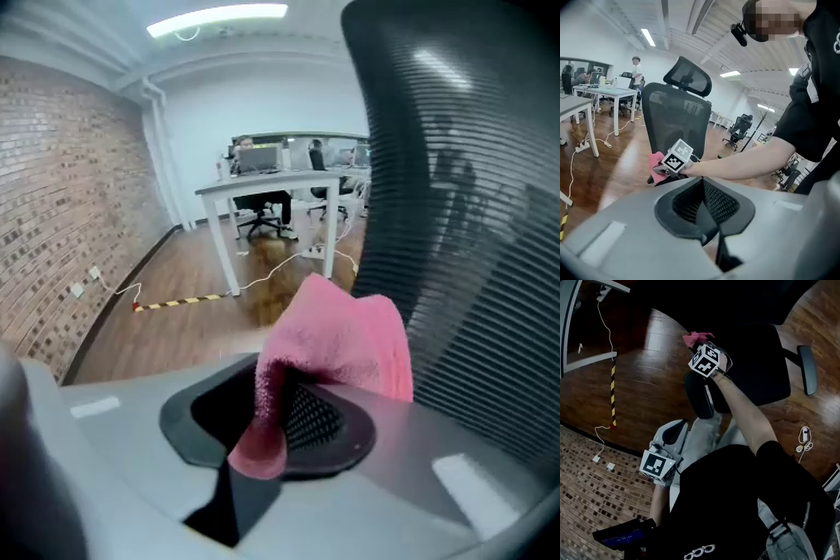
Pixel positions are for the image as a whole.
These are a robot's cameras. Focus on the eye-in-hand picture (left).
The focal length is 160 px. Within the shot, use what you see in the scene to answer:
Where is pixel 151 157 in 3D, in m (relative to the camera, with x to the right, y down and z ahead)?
(-2.030, -1.967, 1.819)

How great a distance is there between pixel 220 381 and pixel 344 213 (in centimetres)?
264.5

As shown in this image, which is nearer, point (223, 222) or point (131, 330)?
point (131, 330)

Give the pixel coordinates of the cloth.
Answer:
(343, 334)

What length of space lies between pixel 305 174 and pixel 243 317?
912 mm

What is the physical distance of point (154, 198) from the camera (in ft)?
6.522

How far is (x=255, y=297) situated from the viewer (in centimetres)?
116.2

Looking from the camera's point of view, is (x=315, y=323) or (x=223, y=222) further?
(x=223, y=222)

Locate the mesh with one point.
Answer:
(490, 253)

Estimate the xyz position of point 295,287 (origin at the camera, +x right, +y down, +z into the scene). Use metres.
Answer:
(0.119, 0.053, 1.225)

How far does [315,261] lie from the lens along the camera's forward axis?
1.489m

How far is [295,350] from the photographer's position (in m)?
0.090

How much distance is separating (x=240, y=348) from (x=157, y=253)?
199.4 cm

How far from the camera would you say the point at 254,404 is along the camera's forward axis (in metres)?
0.090

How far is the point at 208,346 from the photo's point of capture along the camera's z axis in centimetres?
87.4

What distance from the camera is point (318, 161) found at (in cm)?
191.9

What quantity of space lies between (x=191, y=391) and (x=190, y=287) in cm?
145.3

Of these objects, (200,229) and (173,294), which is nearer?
(173,294)

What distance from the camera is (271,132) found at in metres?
2.040
